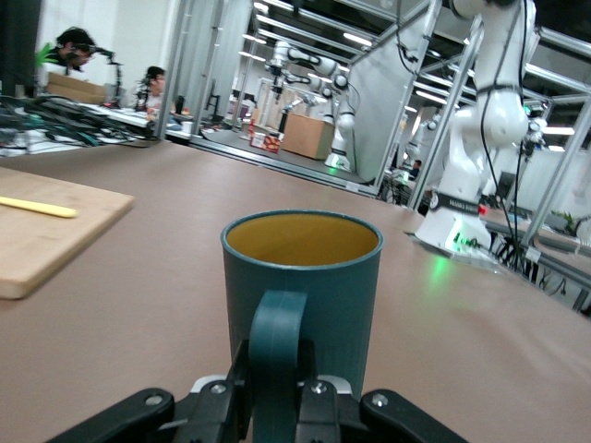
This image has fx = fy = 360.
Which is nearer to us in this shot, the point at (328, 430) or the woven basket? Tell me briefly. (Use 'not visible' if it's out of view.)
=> not visible
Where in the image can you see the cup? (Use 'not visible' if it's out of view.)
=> (306, 277)
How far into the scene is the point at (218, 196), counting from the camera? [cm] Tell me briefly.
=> It's about 85.0 cm away.
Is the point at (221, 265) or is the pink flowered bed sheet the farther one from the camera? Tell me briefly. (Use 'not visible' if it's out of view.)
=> not visible
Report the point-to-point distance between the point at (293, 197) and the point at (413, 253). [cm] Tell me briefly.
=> Looks like 41.7 cm.
